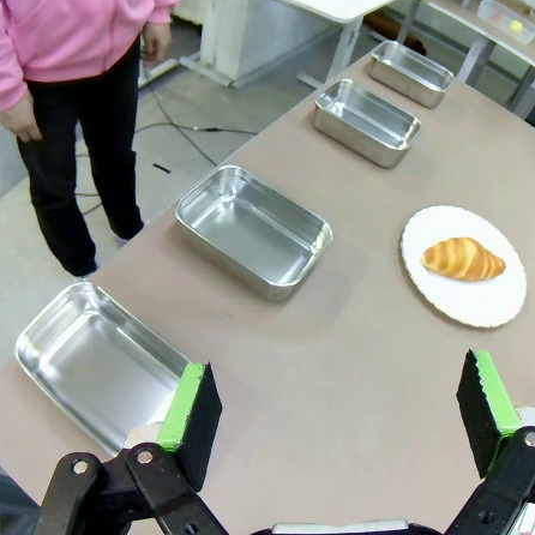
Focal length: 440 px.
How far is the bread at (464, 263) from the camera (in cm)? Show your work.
Actual span ≈ 6.6 cm
Edge pixels: (464, 236), (464, 280)
Span in pixels = 280 − 236 = 44 px
Depth = focal length × actual span ÷ span in pixels = 440 × 6.6 ÷ 44 = 66.0 cm
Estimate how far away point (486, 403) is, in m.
0.110
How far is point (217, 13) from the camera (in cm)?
191.7
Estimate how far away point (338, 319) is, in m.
0.556
